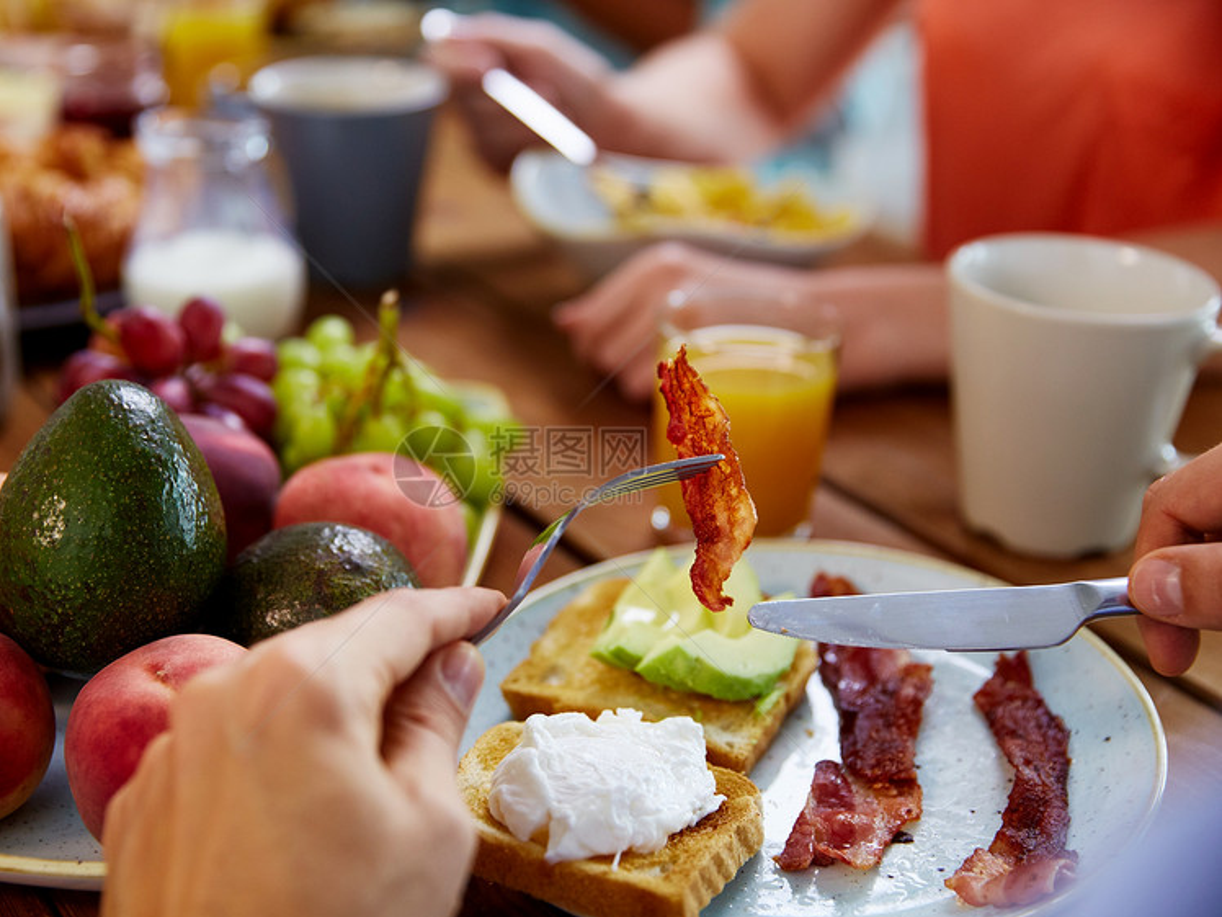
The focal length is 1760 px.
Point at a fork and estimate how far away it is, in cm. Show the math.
Location: (575, 510)
Endpoints: (471, 638), (719, 455)
Apparent size = sqrt((719 - 471)^2 + (638 - 455)^2) = 308 px
Real size: about 9.8 cm
Distance = focal length * real size / apparent size = 1760 * 9.8 / 308 = 56.0 cm
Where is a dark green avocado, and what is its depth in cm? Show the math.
Location: (103, 532)
Endpoints: (64, 669), (142, 388)
Apparent size = sqrt((142 - 64)^2 + (669 - 388)^2) = 292 px
Real size: about 9.2 cm
Distance = focal length * real size / apparent size = 1760 * 9.2 / 292 = 55.5 cm
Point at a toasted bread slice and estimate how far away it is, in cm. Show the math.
Location: (618, 687)
Endpoints: (526, 657), (781, 723)
Apparent size = sqrt((781 - 526)^2 + (723 - 657)^2) = 263 px
Real size: about 9.5 cm
Distance = focal length * real size / apparent size = 1760 * 9.5 / 263 = 63.6 cm
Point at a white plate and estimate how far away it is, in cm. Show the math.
Location: (615, 242)
Endpoints: (513, 196), (860, 236)
Apparent size = sqrt((860 - 513)^2 + (236 - 196)^2) = 349 px
Real size: about 20.7 cm
Distance = focal length * real size / apparent size = 1760 * 20.7 / 349 = 104.4 cm
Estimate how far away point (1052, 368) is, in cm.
73.6
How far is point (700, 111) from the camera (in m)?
1.286
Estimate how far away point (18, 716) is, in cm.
54.4
